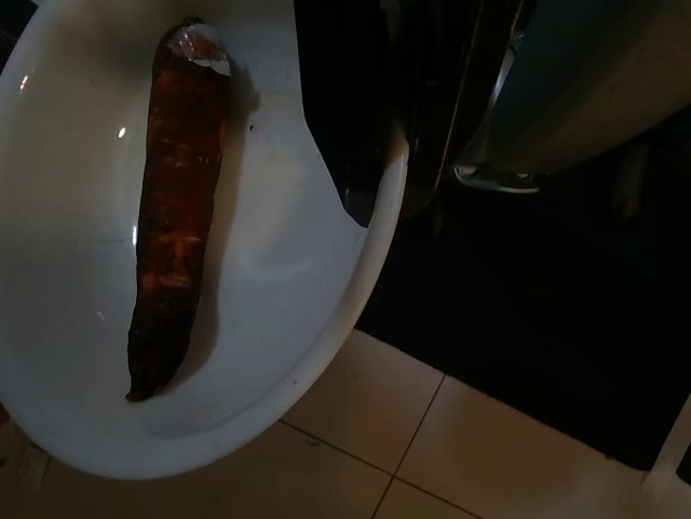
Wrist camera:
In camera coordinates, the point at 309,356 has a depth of 7.9 centimeters.
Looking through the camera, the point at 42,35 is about 14.9 centimeters away.
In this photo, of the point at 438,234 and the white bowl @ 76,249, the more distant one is the point at 438,234.
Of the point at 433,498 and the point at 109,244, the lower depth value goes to the point at 109,244.
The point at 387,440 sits 69.1 centimeters from the camera.
